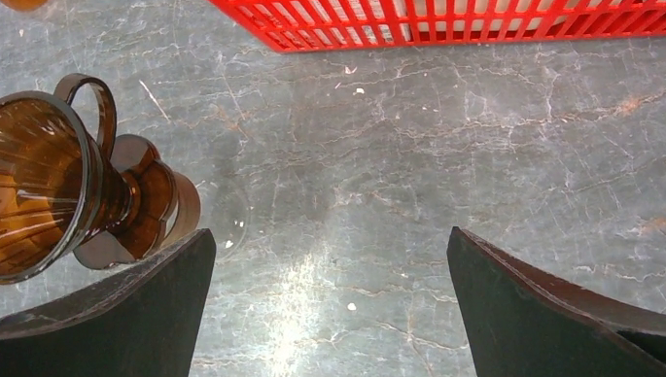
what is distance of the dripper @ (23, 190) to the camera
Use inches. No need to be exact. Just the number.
10

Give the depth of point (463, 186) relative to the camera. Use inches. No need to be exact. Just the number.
15

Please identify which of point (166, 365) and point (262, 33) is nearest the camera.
point (166, 365)

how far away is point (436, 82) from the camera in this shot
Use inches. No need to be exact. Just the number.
15

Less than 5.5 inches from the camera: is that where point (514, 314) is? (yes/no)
Yes.

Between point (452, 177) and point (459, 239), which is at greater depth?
point (452, 177)

